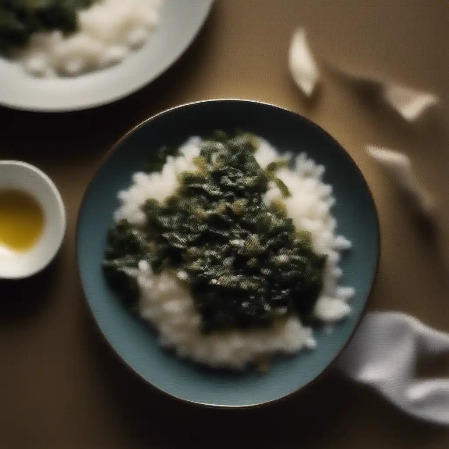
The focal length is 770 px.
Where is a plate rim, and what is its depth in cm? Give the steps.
Location: (104, 336)
Opposite edges: (140, 122), (306, 390)
Span in pixels = √((306 − 140)² + (390 − 122)²) = 315 px
True span ≈ 25.3 cm
Distance from the camera = focal length × true span / span in pixels = 770 × 25.3 / 315 = 61.8 cm
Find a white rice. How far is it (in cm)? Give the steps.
Location: (179, 298)
Opposite edges: (145, 318), (332, 216)
Span in pixels = √((332 − 145)² + (318 − 216)²) = 213 px
True span ≈ 17.2 cm
Distance from the camera = focal length × true span / span in pixels = 770 × 17.2 / 213 = 62.2 cm
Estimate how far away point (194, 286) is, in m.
0.605
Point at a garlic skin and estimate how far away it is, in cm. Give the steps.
Location: (302, 63)
Opposite edges: (296, 29), (309, 96)
Span in pixels = √((309 − 296)² + (96 − 29)²) = 68 px
True span ≈ 5.9 cm
Distance from the camera = focal length × true span / span in pixels = 770 × 5.9 / 68 = 66.8 cm
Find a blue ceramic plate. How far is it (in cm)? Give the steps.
Location: (139, 335)
Opposite edges: (173, 396), (274, 106)
Span in pixels = √((274 − 173)² + (396 − 106)²) = 307 px
True span ≈ 25.2 cm
Distance from the camera = focal length × true span / span in pixels = 770 × 25.2 / 307 = 63.2 cm
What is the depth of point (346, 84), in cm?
66.4
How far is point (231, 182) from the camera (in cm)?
61.3
